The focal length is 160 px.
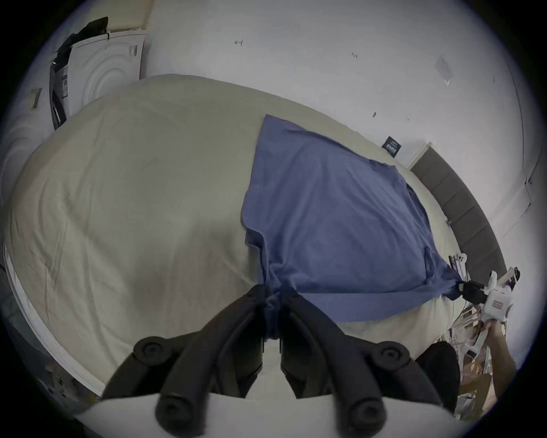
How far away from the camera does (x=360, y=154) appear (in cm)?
52.0

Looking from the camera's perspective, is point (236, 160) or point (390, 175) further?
point (390, 175)

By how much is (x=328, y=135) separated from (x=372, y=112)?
0.730 meters

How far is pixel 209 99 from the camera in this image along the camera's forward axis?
38.7cm

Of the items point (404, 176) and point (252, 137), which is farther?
point (404, 176)

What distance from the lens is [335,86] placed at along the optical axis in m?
0.717

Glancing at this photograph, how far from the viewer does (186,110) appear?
29.9 centimetres

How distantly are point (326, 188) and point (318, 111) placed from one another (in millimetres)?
863

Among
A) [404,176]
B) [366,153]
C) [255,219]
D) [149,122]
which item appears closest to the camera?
[255,219]

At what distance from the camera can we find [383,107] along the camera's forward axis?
76.9 cm

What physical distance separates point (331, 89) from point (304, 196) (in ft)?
3.130

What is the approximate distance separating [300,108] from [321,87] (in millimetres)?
278

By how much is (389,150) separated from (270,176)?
51.49 inches

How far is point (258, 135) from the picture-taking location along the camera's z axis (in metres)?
0.315

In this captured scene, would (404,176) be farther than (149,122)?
Yes

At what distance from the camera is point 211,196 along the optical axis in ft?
0.632

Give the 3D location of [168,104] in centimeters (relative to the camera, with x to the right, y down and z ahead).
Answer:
(-28.4, -31.1, 30.1)

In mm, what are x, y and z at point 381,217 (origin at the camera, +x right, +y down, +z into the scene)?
(220, -5, 285)

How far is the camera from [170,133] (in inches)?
9.10

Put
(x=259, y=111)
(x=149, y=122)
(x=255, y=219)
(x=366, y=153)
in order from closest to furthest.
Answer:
(x=255, y=219) → (x=149, y=122) → (x=259, y=111) → (x=366, y=153)

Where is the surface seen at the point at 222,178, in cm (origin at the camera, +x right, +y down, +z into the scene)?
(-7.2, -5.8, 21.4)

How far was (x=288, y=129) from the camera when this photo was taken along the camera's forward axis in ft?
1.191

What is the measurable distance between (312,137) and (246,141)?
0.199m
